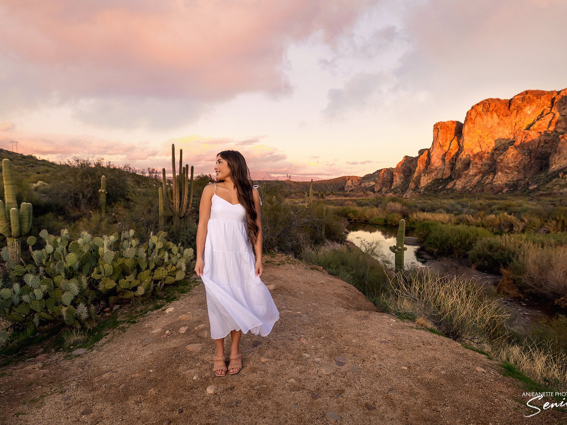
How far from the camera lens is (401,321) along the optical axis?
4372 mm

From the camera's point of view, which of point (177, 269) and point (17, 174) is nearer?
point (177, 269)

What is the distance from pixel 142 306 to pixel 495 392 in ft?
15.1

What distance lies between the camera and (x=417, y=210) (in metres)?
24.8

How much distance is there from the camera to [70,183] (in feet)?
37.3

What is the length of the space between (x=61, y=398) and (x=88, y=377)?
0.36 metres

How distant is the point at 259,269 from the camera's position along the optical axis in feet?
9.08

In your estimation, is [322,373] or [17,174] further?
[17,174]

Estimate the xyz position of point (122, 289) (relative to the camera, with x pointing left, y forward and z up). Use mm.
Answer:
(2554, 4498, -1222)

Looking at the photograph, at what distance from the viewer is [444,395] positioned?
99.5 inches

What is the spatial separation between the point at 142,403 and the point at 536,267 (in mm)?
10274

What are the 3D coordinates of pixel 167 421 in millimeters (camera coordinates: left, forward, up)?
(876, 2138, -1581)

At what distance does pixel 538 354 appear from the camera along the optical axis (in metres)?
4.17

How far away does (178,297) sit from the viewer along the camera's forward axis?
16.1 ft

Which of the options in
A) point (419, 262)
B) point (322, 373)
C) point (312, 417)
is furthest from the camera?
point (419, 262)

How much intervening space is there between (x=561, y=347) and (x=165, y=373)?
5.92 meters

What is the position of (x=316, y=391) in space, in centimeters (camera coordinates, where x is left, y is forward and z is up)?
(-29, 251, -159)

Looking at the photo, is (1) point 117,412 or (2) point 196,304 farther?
(2) point 196,304

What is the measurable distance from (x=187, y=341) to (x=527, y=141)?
8003cm

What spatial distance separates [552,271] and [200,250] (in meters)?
9.59

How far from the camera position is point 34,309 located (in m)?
3.81

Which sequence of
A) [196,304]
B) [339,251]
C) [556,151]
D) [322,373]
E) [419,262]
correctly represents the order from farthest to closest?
[556,151] → [419,262] → [339,251] → [196,304] → [322,373]

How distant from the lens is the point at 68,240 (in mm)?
5042
